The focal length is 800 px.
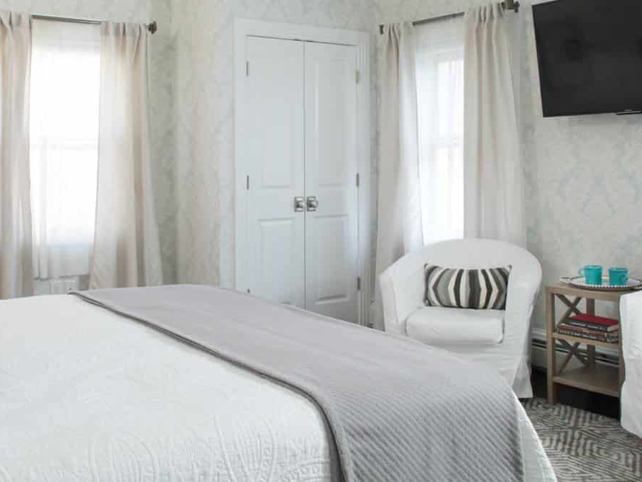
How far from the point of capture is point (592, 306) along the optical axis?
153 inches

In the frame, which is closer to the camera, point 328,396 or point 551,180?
point 328,396

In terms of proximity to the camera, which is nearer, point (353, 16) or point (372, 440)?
point (372, 440)

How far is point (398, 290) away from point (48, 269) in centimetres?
218

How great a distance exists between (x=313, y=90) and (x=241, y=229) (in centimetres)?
100

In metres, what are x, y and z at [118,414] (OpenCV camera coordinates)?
(-0.41, 0.36, 1.64)

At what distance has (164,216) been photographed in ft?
17.4

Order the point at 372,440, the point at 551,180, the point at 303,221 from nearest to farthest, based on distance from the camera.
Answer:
the point at 372,440
the point at 551,180
the point at 303,221

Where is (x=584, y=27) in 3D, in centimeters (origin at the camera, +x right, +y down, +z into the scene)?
(125, -101, 383)

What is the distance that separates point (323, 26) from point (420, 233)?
1.43 metres

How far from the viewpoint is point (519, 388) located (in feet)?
12.5

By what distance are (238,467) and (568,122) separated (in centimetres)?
319

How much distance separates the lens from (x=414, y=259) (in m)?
4.26

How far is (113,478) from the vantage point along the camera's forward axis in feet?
4.78

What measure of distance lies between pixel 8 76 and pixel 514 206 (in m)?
2.92

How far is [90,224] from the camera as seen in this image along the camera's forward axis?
16.2 feet

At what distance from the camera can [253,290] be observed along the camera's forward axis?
4.91 m

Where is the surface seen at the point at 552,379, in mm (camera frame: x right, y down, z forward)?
(1083, 648, 3767)

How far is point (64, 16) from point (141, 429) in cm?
379

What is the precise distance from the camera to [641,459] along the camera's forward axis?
3014 mm

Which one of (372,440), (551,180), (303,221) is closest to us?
(372,440)

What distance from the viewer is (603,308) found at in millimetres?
4063

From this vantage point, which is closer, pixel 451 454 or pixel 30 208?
pixel 451 454
